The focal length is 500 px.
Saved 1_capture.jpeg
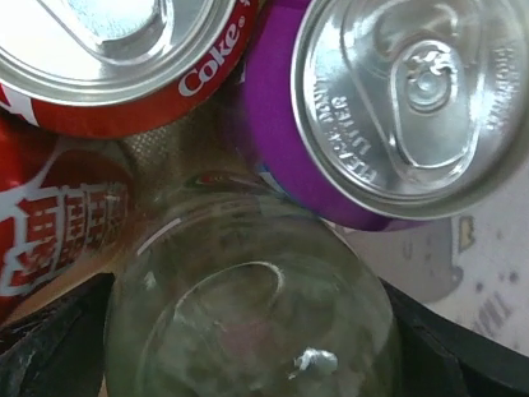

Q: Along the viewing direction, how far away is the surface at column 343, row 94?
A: 3.7 inches.
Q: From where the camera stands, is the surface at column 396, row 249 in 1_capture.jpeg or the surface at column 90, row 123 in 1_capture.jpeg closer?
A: The surface at column 90, row 123 in 1_capture.jpeg.
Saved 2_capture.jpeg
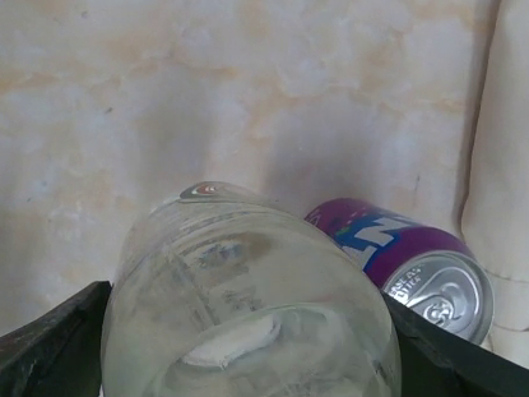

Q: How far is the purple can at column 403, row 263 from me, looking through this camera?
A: 7.9 inches.
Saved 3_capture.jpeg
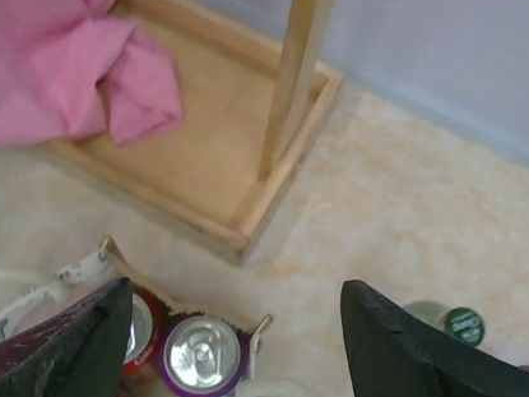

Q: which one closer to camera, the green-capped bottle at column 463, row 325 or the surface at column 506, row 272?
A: The green-capped bottle at column 463, row 325.
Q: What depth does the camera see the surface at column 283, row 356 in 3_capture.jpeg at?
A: 18.5 inches.
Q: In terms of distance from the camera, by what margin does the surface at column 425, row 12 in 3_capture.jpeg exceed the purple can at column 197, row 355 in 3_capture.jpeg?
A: 7.2 inches.
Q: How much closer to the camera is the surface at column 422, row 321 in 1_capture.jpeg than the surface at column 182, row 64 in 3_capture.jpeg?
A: 18.9 inches.
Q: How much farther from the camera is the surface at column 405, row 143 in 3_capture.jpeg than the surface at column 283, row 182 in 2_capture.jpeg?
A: 11.2 inches.
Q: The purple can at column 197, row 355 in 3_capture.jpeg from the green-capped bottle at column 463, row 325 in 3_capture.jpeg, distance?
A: 7.2 inches.
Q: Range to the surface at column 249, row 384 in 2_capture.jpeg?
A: 3.3 inches.
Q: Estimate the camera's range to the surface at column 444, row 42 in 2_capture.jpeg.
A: 12.2 inches.
